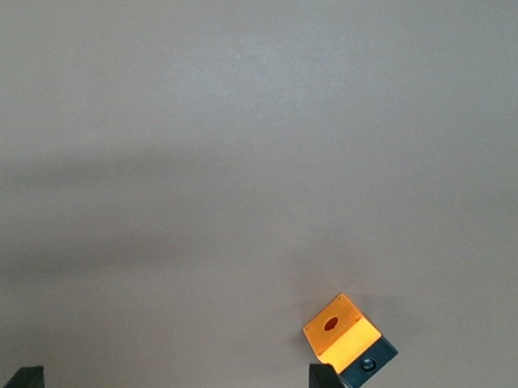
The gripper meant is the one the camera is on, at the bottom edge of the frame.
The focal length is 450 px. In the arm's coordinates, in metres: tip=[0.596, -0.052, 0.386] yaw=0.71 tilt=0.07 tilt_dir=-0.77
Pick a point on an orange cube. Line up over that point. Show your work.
Orange cube: pixel (344, 333)
Going straight down, the gripper lands at: (192, 197)
Error right in the image ≈ 0.171 m
Error up in the image ≈ -0.147 m
Image right, in the arm's axes = (cos(yaw), sin(yaw)) = (cos(0.71), sin(0.71)) = (0.758, 0.652)
Image up, in the arm's axes = (-sin(yaw), cos(yaw)) = (-0.652, 0.758)
Move = error right × image right + error up × image up = 0.171 × (0.758, 0.652) + (-0.147) × (-0.652, 0.758) = (0.225, 0.000) m
Goal = tip + move = (0.596, -0.052) + (0.225, 0.000) = (0.821, -0.052) m
Distance to move = √(0.225² + 0.000²) = 0.225 m
Already lined up (within 0.02 m)? 0.225 ≥ 0.02, so no
